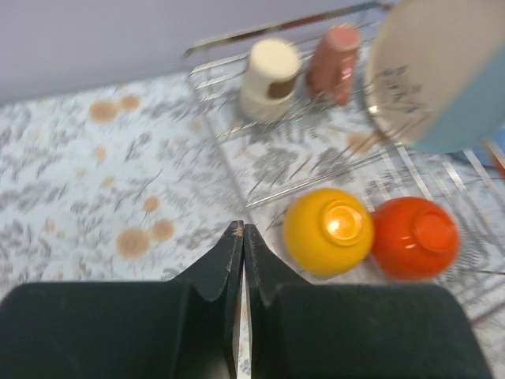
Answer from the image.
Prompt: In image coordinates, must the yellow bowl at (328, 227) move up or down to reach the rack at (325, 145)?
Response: Up

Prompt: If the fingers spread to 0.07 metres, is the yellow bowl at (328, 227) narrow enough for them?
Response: No

